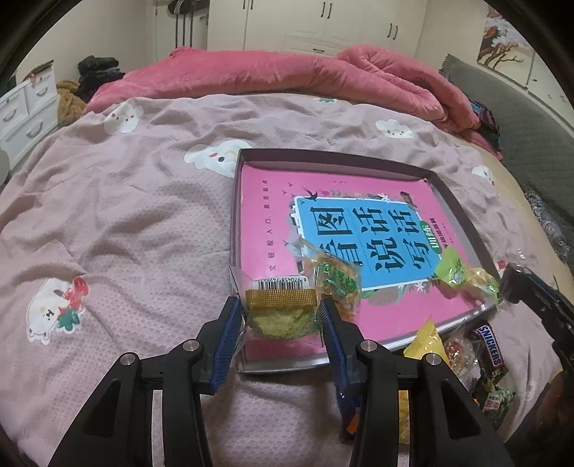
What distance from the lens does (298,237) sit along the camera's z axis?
207 mm

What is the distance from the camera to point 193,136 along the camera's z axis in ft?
0.921

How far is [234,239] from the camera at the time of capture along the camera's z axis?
0.169 metres

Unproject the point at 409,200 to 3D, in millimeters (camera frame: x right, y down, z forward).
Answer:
(177, -63, 268)

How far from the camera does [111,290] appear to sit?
0.478 ft

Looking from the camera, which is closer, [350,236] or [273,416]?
[273,416]

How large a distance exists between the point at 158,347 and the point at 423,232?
0.966 ft

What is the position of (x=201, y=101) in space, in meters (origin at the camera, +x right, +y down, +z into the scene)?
(-0.157, -0.279, 0.340)

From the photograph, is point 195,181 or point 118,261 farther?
point 195,181

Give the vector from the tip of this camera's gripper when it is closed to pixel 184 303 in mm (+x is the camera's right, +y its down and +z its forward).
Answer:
(-74, 8, 22)

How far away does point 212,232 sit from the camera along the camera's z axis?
0.192 meters

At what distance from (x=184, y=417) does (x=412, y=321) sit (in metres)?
0.190

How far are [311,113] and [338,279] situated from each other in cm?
34.8

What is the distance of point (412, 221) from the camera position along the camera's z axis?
24.5cm

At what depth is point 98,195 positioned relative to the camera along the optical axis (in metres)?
0.185

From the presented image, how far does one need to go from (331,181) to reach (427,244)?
0.143 metres

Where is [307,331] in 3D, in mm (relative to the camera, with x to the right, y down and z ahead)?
(14, 47, 116)

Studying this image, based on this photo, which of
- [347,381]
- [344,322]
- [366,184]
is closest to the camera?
[347,381]

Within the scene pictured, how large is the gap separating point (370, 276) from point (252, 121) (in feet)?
0.913

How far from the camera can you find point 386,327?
162 millimetres

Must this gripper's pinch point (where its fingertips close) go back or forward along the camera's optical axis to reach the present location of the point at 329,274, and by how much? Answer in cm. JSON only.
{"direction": "forward", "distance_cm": 2.3}

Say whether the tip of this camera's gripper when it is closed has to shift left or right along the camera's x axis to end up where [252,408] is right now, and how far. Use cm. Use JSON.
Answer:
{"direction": "left", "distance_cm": 1.9}

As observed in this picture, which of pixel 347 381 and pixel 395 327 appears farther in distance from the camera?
pixel 395 327

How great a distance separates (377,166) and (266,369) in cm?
28.2

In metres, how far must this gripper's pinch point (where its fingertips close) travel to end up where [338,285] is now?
0.046

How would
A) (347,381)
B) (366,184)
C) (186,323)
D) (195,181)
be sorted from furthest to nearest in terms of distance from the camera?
(366,184) → (195,181) → (186,323) → (347,381)

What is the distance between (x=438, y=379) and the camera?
2.03 inches
